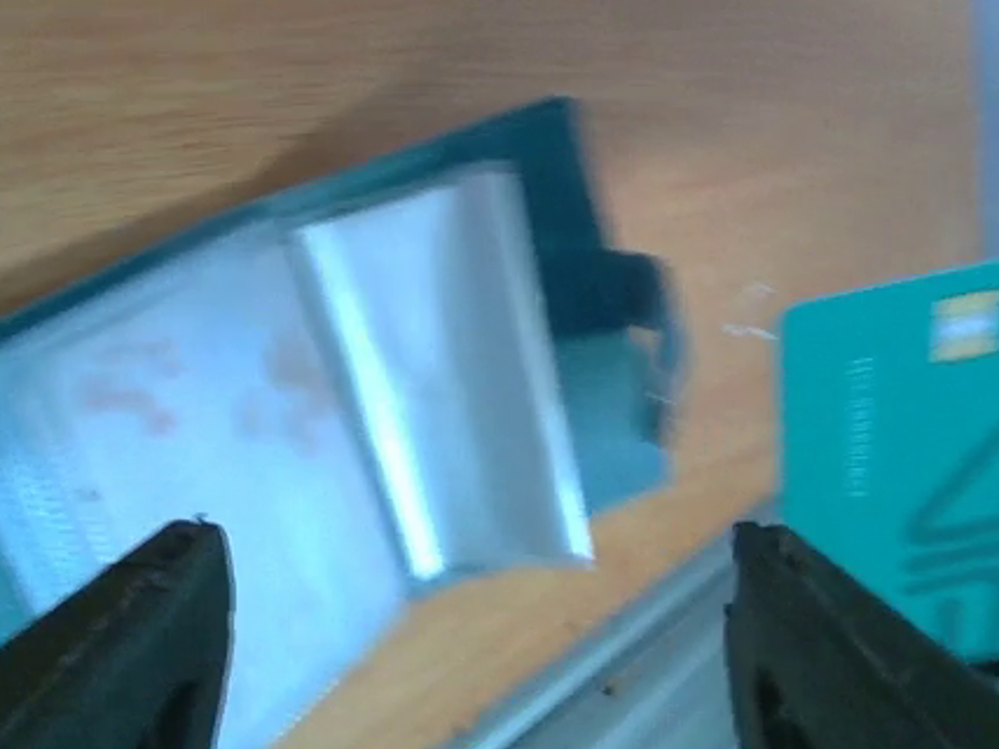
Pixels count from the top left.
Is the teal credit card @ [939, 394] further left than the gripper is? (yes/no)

no

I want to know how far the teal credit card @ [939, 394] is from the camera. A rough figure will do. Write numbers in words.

thirteen centimetres

